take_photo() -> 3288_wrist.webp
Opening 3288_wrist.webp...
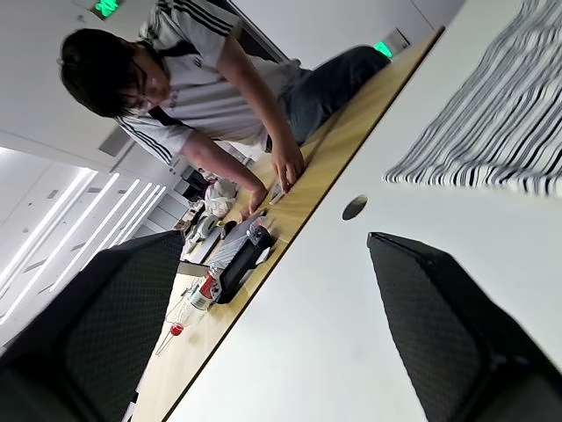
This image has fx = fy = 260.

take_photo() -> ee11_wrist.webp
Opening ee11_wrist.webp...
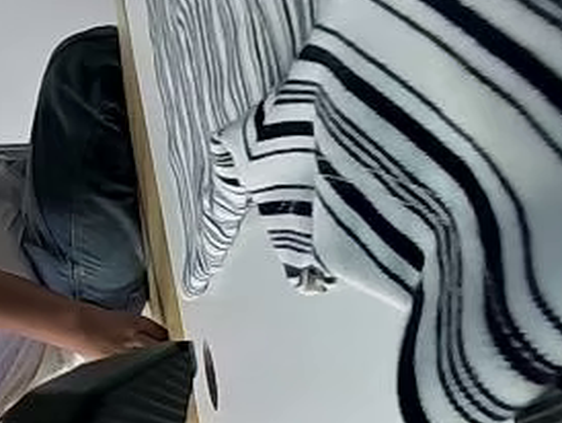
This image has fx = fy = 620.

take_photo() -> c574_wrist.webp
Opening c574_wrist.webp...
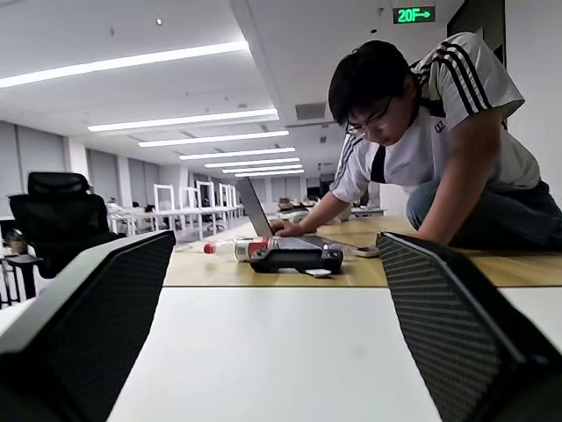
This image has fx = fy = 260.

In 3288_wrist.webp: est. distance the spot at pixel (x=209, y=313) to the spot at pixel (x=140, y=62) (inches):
28
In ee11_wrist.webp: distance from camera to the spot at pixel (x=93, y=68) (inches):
37
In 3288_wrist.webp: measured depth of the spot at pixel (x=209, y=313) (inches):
27
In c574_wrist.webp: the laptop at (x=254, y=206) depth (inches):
31
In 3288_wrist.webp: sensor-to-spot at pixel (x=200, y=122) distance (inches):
37
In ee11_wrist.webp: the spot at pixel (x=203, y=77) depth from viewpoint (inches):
10
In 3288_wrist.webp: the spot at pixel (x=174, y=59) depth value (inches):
33
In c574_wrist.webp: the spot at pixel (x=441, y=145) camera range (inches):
28
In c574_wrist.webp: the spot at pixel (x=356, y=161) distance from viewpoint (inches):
38
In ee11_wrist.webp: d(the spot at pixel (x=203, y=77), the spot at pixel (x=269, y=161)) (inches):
4
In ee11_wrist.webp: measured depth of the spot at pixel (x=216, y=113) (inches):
10
